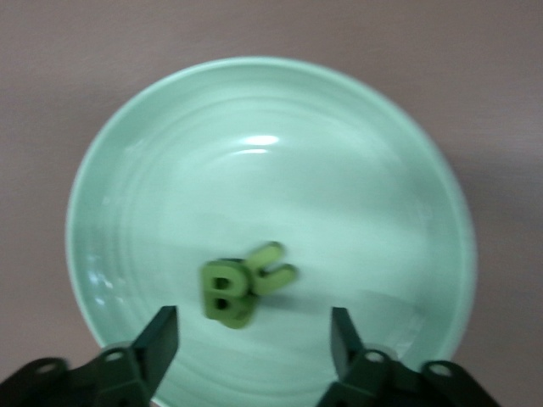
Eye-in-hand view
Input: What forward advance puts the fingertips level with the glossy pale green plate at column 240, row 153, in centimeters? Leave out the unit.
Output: 1.5
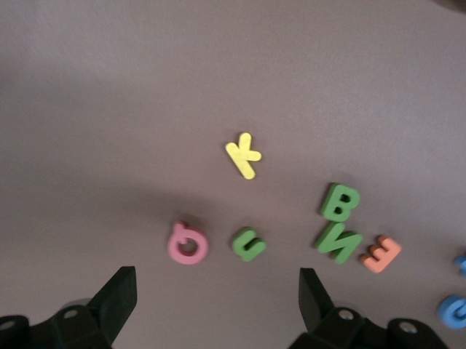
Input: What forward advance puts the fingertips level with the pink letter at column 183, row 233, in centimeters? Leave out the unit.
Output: 7.2
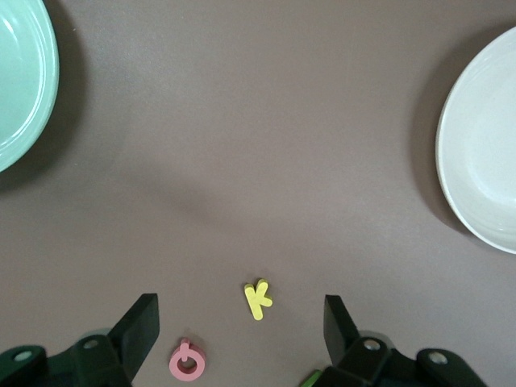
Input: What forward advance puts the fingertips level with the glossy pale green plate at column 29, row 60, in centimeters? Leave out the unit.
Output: 9.5
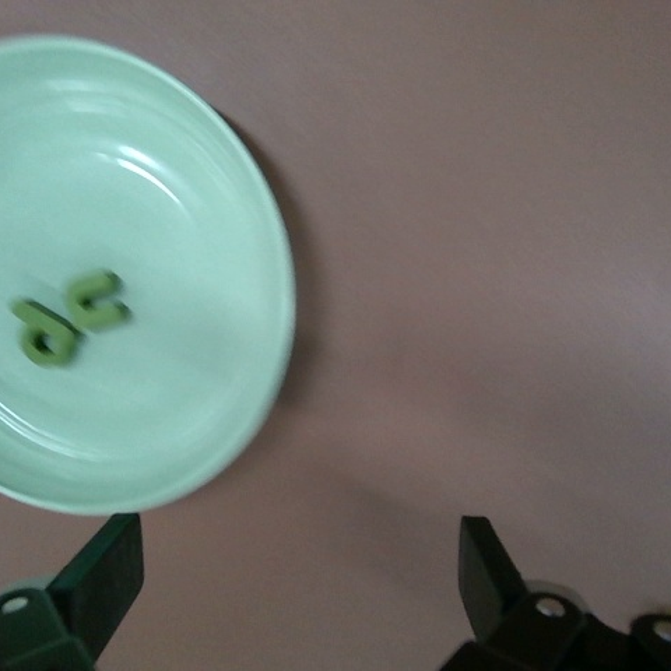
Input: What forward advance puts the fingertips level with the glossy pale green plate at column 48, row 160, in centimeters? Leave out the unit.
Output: 8.8
